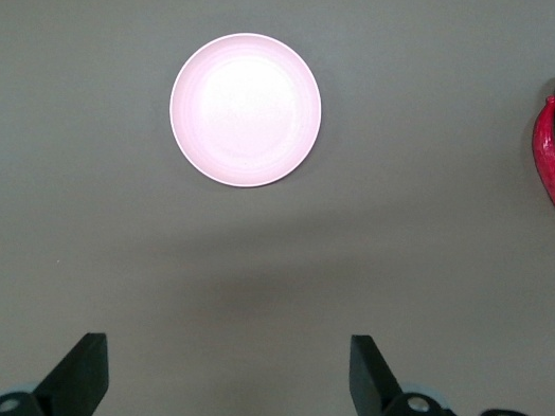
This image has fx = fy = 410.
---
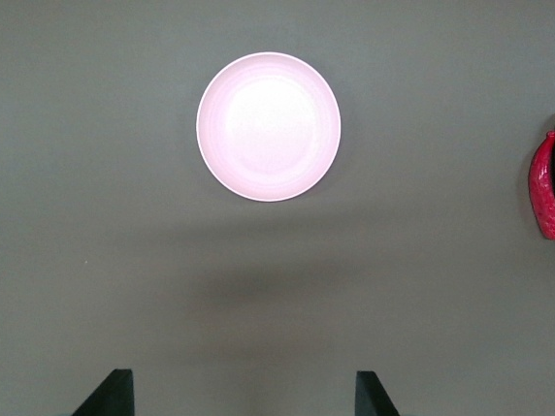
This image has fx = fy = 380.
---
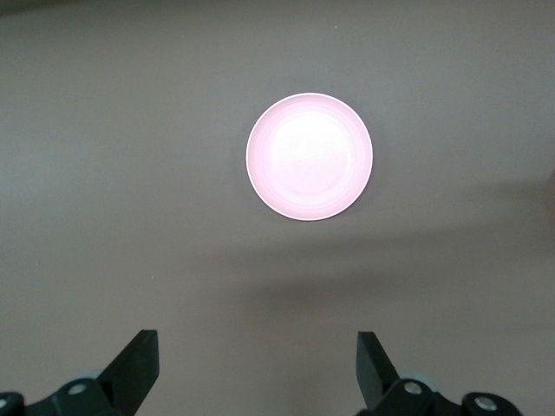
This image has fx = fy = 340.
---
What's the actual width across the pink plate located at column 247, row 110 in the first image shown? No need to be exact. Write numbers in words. twenty centimetres
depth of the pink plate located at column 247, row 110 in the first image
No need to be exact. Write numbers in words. fifty-five centimetres
